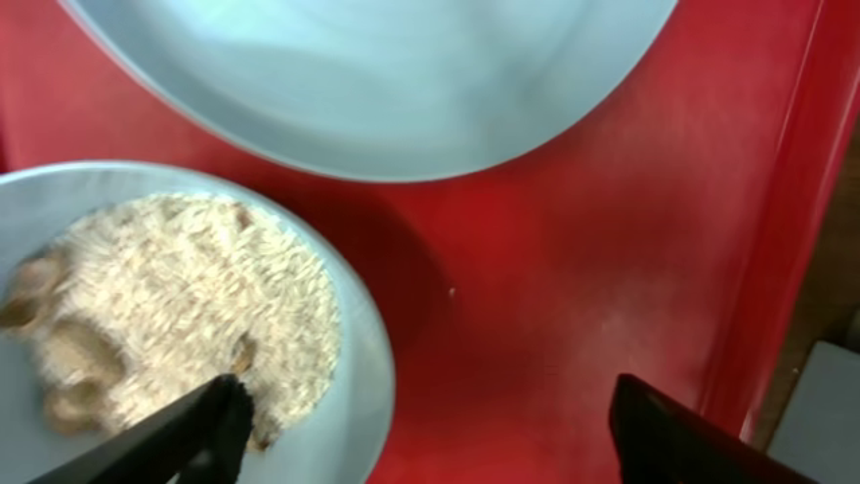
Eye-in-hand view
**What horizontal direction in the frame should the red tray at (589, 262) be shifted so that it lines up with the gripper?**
left

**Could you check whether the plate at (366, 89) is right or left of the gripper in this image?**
left

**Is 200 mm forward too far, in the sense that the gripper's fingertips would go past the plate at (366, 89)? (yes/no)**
Yes

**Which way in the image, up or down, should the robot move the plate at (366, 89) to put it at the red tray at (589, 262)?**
down

